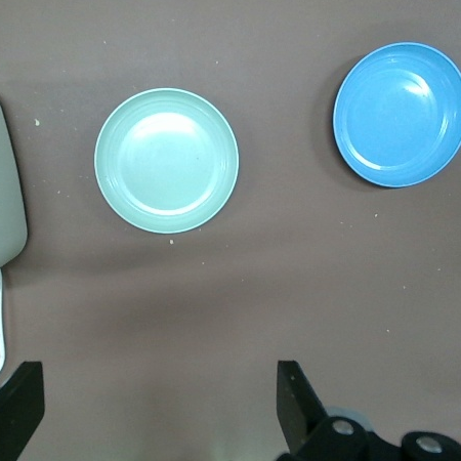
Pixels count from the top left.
### Is the blue plate near (403, 102) small enough across to fit a 10 cm opening? Yes or no?
no

### How wide is the mint-green plate near (166, 153) from the gripper's point of view in cm? Answer in a sentence.
The mint-green plate near (166, 153) is roughly 20 cm across.

### How far off is the blue plate near (403, 102) from whoever took this picture in cm? Answer in a sentence.
The blue plate near (403, 102) has a depth from the camera of 57 cm.

### How far are the blue plate near (403, 102) and the mint-green plate near (166, 153) from each other in cm? Answer in a sentence.
Between the blue plate near (403, 102) and the mint-green plate near (166, 153), the distance is 35 cm.

